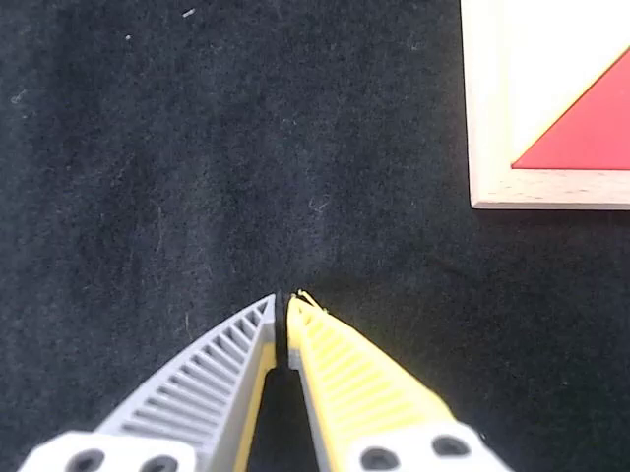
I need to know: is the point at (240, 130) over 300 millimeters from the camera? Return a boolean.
False
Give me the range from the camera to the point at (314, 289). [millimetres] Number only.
136
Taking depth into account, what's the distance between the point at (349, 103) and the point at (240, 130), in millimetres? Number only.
36
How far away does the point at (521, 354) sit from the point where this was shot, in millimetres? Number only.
133
